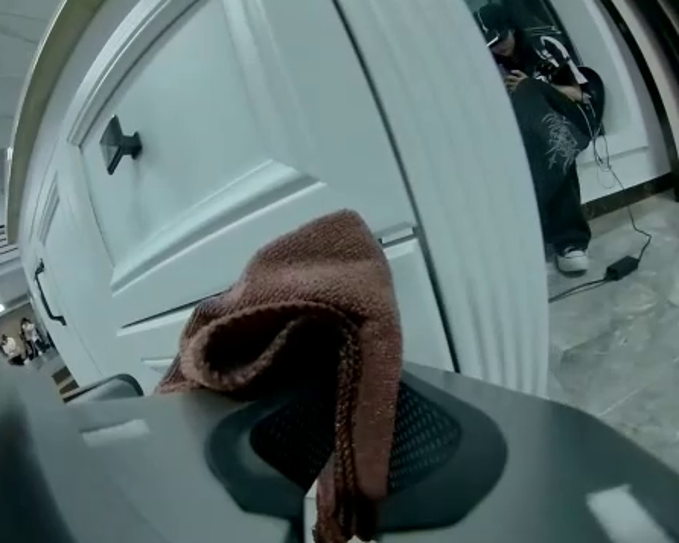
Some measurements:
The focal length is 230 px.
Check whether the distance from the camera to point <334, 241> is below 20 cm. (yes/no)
Yes.
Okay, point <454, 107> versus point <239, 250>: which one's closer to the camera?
Point <454, 107>.
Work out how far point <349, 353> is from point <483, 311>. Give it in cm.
6.3 cm.
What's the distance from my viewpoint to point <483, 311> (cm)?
9.2 cm.
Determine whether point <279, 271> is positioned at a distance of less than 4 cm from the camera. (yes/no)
No.
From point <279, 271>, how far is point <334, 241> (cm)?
2.4 cm.
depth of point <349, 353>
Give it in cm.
8.0 cm.
